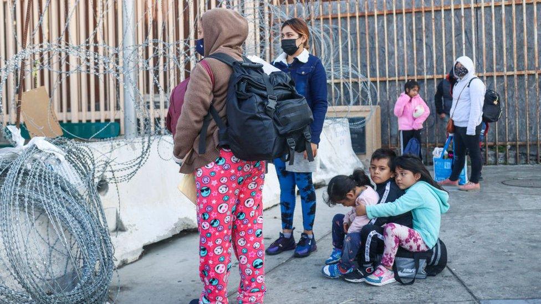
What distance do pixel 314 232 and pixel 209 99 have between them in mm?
2623

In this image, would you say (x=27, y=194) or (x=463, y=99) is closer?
(x=27, y=194)

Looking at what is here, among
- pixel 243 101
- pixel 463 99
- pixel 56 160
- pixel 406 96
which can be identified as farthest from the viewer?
pixel 406 96

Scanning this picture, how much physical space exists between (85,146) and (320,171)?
451 cm

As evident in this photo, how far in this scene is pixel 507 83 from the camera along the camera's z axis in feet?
31.9

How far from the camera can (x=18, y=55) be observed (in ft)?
11.5

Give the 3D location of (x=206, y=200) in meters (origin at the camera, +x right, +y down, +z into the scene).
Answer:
(-0.33, 0.25, 3.02)

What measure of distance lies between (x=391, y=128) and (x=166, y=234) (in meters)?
6.33

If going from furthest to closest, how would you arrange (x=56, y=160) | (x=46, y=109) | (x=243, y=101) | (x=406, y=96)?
(x=406, y=96) → (x=46, y=109) → (x=56, y=160) → (x=243, y=101)

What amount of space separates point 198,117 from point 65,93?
5.60 m

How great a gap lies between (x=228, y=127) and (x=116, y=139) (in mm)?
2128

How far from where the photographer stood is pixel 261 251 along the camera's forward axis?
3.31 metres

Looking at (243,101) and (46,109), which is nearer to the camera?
(243,101)

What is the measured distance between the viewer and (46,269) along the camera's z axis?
10.4ft

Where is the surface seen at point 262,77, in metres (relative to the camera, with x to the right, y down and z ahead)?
(-0.04, -0.39, 3.04)

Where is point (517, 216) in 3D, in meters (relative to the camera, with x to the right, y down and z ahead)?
(2.35, 0.61, 5.49)

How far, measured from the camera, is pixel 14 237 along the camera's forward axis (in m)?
3.04

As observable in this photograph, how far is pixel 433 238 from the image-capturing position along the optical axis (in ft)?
12.3

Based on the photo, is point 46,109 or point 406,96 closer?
point 46,109

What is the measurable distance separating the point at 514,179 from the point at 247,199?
5931 millimetres

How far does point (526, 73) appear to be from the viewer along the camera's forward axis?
9.60 meters

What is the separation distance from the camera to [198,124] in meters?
2.94

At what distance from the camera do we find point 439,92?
934 cm
